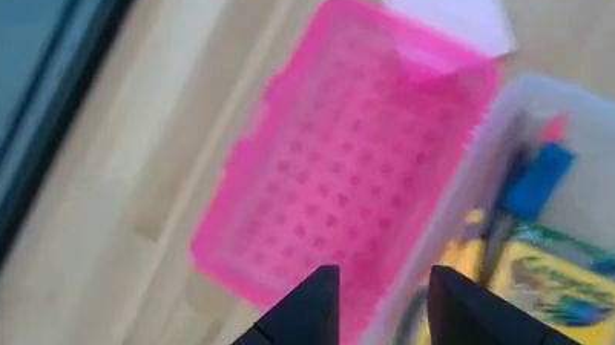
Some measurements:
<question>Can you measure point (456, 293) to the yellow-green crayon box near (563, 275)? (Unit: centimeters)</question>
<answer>I get 21.2 cm.</answer>
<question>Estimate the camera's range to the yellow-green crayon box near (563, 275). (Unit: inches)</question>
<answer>Maybe 10.3 in.</answer>
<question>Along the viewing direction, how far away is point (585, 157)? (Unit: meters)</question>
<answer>Maybe 0.302 m.</answer>
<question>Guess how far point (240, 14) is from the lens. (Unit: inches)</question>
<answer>About 17.2 in from the camera.</answer>
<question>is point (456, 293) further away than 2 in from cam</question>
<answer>yep</answer>
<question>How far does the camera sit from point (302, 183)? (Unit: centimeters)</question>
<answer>The depth is 36.1 cm.</answer>
